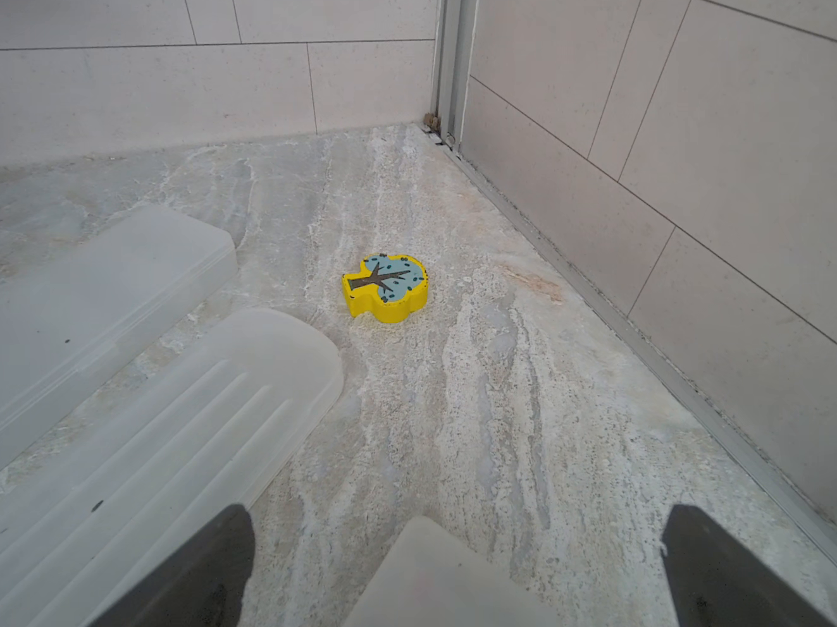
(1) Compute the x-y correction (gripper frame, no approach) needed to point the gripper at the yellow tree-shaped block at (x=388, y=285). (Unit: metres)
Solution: It's 0.05 metres to the left and 0.04 metres down.
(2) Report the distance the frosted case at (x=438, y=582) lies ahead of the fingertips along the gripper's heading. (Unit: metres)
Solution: 0.04 metres ahead.
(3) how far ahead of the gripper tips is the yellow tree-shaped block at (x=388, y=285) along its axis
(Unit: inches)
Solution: Roughly 7 inches.
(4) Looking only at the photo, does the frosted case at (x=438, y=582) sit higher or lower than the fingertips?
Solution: In the photo, the frosted case at (x=438, y=582) appears lower than the fingertips.
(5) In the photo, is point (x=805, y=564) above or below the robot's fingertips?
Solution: Point (x=805, y=564) appears below the robot's fingertips in the photo.
